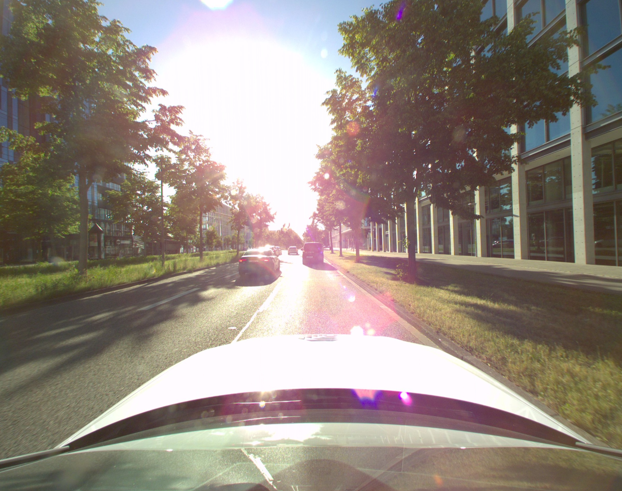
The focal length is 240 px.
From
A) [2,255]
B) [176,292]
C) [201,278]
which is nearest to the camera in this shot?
[176,292]

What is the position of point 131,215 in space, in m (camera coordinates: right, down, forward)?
(-20.32, -3.34, 27.36)

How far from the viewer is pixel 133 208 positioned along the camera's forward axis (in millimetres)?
29740

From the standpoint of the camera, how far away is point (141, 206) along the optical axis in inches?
1064

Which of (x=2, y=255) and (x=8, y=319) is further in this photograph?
(x=2, y=255)

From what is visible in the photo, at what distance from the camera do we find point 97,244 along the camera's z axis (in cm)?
3313

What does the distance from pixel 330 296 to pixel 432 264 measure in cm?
1116

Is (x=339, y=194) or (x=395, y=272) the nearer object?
(x=395, y=272)

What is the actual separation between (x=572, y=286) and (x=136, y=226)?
33.8m

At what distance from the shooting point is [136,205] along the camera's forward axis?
28062mm

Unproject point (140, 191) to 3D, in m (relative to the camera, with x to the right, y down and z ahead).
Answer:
(-19.11, -6.05, 27.07)

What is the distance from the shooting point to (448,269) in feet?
39.3

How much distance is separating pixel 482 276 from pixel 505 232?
1453 centimetres

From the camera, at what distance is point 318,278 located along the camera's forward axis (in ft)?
34.1

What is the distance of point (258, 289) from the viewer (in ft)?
26.3

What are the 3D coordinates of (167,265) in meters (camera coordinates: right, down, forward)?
(-8.42, 1.15, 14.13)

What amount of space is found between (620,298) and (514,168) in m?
3.86

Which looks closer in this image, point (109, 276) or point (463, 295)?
point (463, 295)

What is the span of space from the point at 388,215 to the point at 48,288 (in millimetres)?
19597

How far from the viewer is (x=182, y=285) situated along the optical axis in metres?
9.51

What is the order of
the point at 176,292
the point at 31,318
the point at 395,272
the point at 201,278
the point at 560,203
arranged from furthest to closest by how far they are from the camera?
the point at 560,203, the point at 395,272, the point at 201,278, the point at 176,292, the point at 31,318

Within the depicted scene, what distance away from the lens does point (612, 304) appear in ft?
16.1

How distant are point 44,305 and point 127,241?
6457cm
